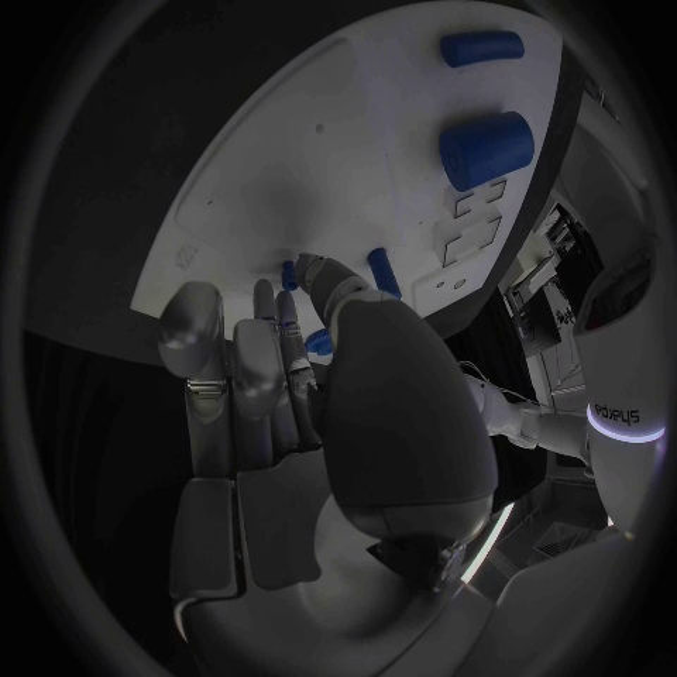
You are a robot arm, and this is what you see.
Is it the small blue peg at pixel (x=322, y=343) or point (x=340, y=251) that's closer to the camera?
The nearer one is point (x=340, y=251).
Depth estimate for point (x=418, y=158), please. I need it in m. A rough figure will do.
It's about 0.10 metres away.
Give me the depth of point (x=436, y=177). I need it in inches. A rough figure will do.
Somewhere near 4 inches.
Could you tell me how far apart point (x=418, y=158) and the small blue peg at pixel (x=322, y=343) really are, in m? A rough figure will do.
0.22 metres or so.
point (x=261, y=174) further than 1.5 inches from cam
yes
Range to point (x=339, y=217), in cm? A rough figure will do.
Estimated at 11 centimetres.
